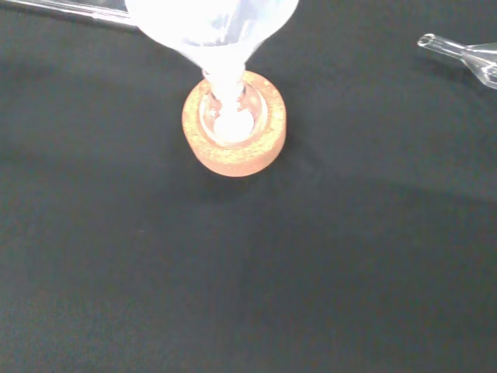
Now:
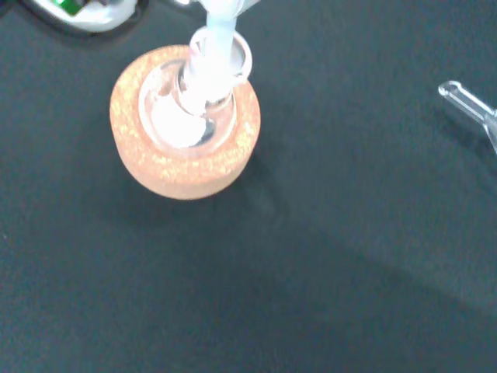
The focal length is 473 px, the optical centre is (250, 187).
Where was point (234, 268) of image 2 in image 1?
[293, 214]
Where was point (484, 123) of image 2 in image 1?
[462, 58]
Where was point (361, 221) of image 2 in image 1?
[380, 158]
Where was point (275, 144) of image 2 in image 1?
[301, 120]
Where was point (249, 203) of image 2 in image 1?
[293, 167]
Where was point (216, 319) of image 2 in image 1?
[290, 251]
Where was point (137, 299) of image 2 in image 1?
[233, 250]
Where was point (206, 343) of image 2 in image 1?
[287, 268]
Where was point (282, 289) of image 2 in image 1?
[331, 221]
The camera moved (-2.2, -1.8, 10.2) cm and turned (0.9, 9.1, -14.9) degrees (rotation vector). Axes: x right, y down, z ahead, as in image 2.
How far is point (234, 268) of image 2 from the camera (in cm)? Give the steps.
In image 1: (293, 214)
Lens distortion: small
With the camera's turn undone = (293, 214) rotated by (-0.9, -9.1, 14.9) degrees = (209, 222)
Disparity in y = 222 - 268 = -46 px
Pixels from centre = 222 - 187 = 35 px
Depth = (focal length * move down - pixels from centre * move ahead) / disparity = (473 * (-1.8) - 35 * 10.2) / (-46) = (-851.4 - 357) / (-46) = -1208.4 / (-46) = 26.3 cm
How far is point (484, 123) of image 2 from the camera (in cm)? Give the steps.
In image 1: (462, 58)
Lens distortion: small
With the camera's turn undone = (462, 58) rotated by (-0.9, -9.1, 14.9) degrees = (400, 119)
Disparity in x = 400 - 484 = -84 px
Pixels from centre = 400 - 250 = 150 px
Depth = (focal length * move right - pixels from centre * move ahead) / disparity = (473 * (-2.2) - 150 * 10.2) / (-84) = (-1040.6 - 1530) / (-84) = -2570.6 / (-84) = 30.6 cm
